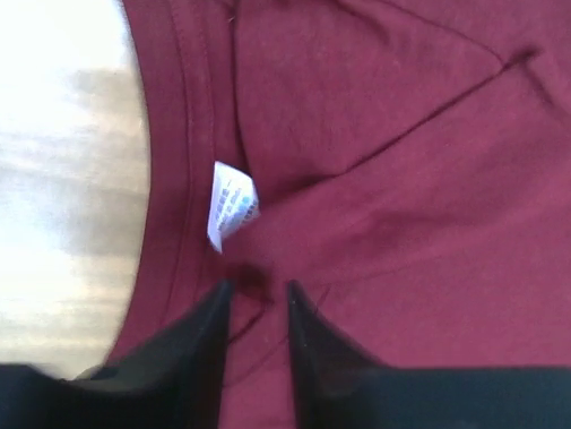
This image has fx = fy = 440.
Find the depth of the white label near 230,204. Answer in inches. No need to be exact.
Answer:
approximately 7 inches
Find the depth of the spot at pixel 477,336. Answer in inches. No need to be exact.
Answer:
approximately 10 inches
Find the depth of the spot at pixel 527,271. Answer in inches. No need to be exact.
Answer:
approximately 10 inches
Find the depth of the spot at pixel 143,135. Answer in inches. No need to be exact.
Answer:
approximately 7 inches
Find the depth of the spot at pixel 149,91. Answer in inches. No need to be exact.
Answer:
approximately 7 inches
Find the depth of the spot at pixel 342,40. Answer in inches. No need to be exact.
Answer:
approximately 7 inches
